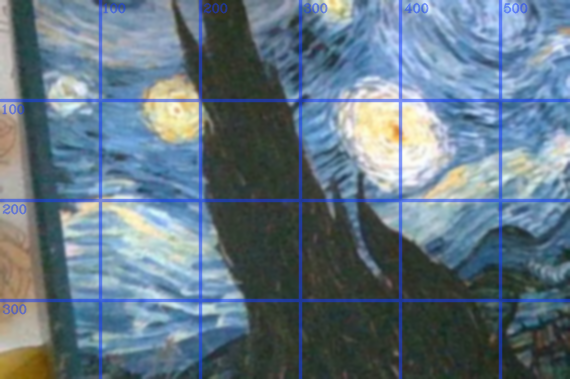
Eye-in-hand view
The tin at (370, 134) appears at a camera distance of 0.114 m.
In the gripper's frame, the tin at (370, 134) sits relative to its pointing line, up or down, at 0.024 m up.
